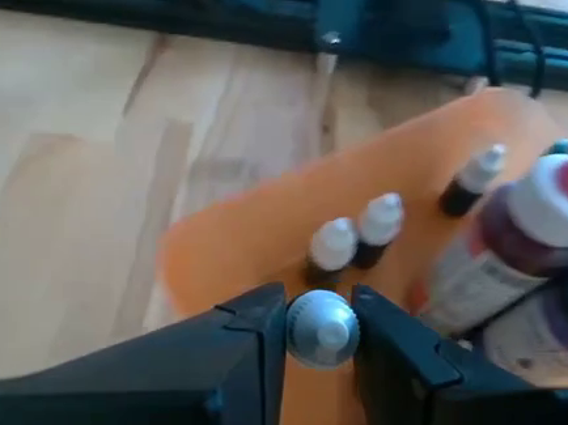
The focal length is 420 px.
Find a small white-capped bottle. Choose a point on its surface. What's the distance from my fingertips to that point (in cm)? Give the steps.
Where the fingertips would meet: at (323, 300), depth ≈ 10.9 cm
Small white-capped bottle: at (322, 319), depth ≈ 8.9 cm
Forward = object depth − fingertip depth = 8.9 − 10.9 = -2.0 cm
Right of the fingertips ≈ -0.2 cm
Down from the fingertips ≈ 0.1 cm
Distance = √(forward² + right² + down²) = √((-2.0)² + (-0.2)² + 0.1²) = 2.0 cm
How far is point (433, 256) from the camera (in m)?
0.214
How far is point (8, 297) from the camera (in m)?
0.182
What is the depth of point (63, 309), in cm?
18.2
